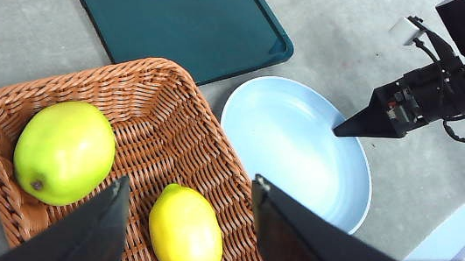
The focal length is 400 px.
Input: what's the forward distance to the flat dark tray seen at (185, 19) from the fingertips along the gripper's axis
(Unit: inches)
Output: That'd be 16.1 in.
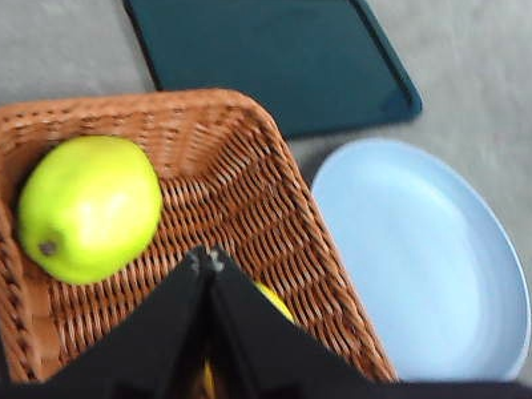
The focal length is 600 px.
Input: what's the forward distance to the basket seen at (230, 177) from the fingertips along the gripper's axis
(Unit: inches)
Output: That'd be 10.5 in.
